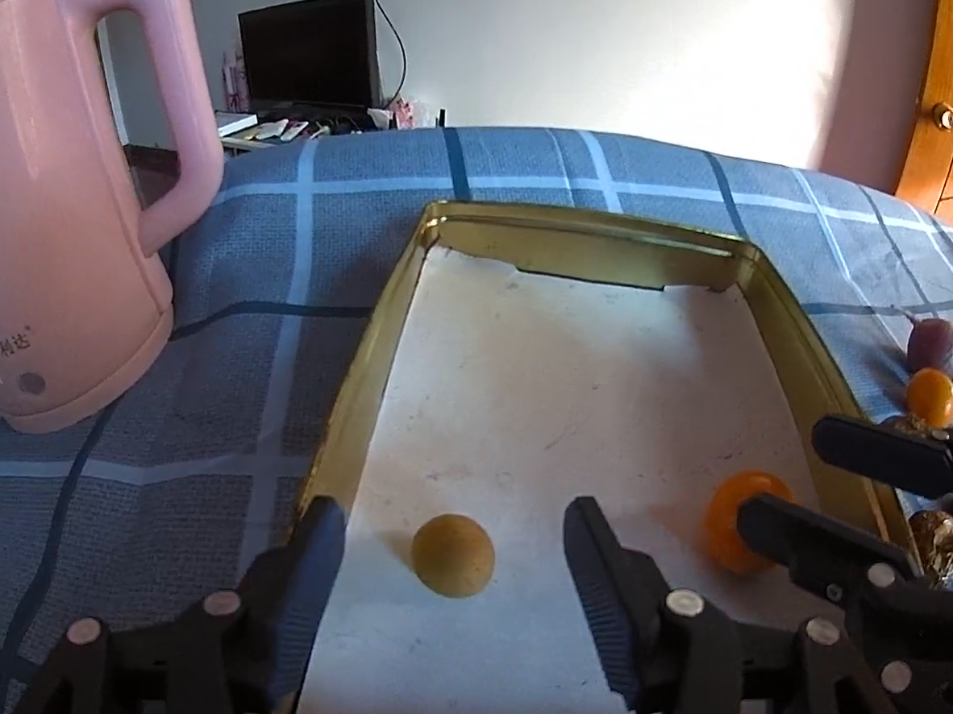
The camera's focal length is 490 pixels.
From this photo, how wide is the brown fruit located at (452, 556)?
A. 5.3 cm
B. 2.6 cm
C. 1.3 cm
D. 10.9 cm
B

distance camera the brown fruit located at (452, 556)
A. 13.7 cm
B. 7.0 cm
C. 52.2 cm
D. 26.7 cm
A

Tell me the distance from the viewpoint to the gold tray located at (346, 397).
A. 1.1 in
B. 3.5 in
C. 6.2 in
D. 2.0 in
C

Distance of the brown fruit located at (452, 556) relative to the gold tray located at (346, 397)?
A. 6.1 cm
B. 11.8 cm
A

